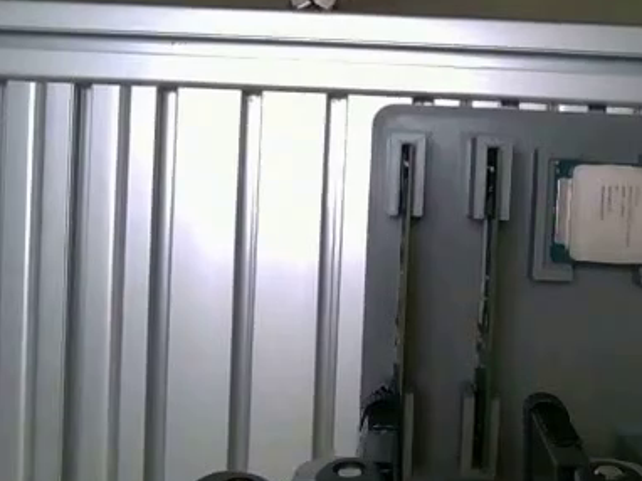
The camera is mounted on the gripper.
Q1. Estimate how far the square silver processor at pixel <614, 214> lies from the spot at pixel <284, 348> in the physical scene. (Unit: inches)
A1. 6.3

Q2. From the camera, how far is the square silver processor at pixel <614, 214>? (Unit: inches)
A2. 10.6

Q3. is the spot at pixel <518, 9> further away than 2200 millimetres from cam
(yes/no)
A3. no

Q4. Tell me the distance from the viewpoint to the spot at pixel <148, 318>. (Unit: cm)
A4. 32.0

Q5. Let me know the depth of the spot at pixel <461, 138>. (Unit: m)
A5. 0.288

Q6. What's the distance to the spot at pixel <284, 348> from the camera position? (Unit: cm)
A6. 31.3

